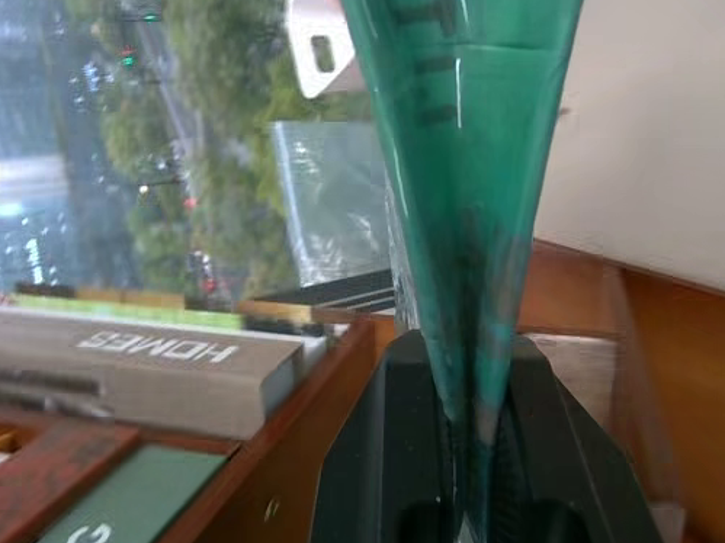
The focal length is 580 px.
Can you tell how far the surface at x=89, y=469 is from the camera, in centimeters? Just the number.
18.7

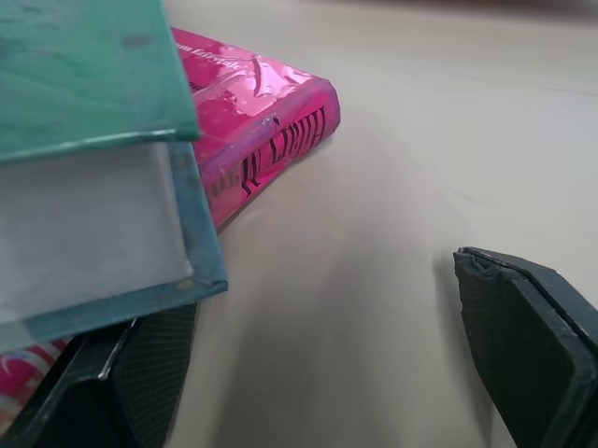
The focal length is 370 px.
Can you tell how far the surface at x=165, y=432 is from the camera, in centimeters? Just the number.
7.4

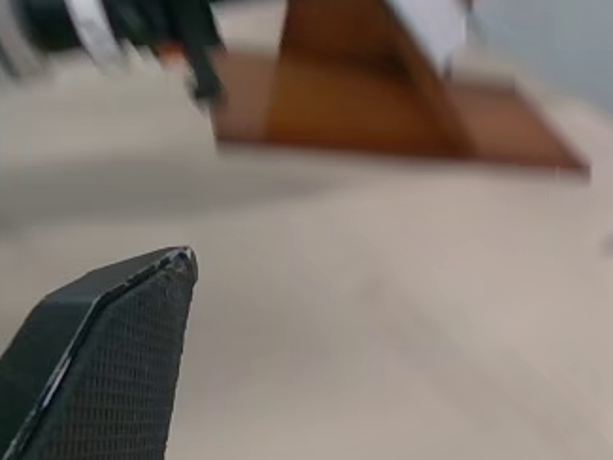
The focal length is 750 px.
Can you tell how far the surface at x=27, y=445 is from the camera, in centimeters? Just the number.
6.4

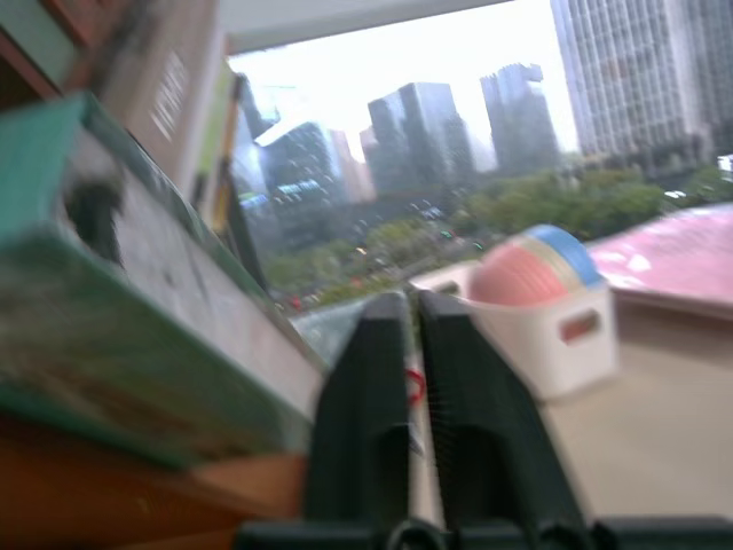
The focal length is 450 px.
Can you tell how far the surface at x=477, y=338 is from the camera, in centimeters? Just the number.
7.4

